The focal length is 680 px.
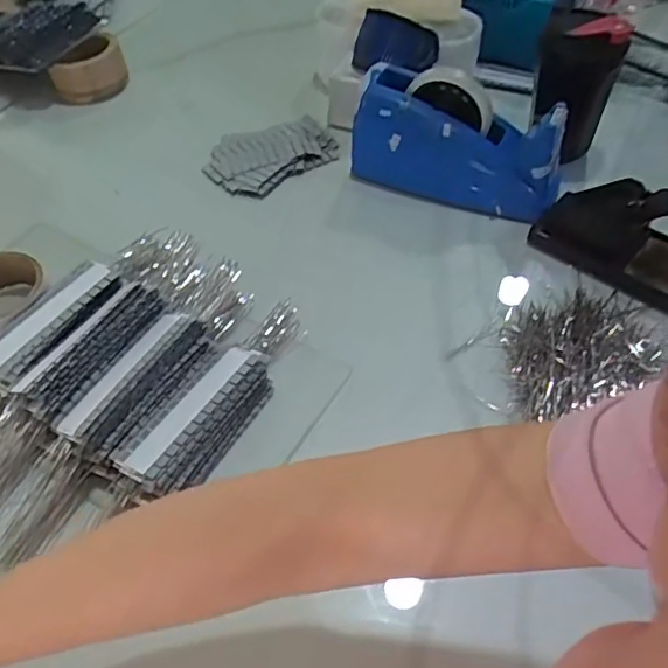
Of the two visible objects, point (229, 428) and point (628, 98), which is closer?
point (229, 428)

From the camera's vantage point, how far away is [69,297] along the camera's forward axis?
0.58 meters

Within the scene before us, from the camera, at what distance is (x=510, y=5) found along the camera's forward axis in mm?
931

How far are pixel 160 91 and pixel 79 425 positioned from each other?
0.63 meters

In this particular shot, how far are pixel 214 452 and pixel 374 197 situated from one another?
13.53 inches

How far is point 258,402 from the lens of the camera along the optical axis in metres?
0.56

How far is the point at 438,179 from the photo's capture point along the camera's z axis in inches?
28.66

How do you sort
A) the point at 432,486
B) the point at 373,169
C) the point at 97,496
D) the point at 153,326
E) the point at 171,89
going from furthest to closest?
the point at 171,89
the point at 373,169
the point at 153,326
the point at 97,496
the point at 432,486

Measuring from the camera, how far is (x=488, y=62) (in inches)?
35.55

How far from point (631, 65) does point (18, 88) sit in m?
0.79

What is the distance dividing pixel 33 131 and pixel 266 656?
2.237ft

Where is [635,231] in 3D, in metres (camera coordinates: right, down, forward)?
(0.289, -0.098, 0.646)

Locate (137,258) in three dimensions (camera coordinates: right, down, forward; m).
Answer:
(-0.190, -0.073, 0.651)

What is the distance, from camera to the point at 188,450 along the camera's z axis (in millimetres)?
502

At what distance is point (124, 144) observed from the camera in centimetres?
81.2

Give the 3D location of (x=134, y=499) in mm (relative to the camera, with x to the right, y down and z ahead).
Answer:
(-146, 121, 495)

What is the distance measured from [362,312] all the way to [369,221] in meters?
0.10

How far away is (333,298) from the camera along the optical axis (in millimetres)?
714

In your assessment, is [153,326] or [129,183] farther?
[129,183]

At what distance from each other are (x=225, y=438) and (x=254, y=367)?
0.199ft

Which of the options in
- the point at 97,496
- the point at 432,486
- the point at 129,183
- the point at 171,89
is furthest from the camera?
the point at 171,89

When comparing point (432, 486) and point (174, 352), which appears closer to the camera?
point (432, 486)

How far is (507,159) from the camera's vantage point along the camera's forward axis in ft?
2.25
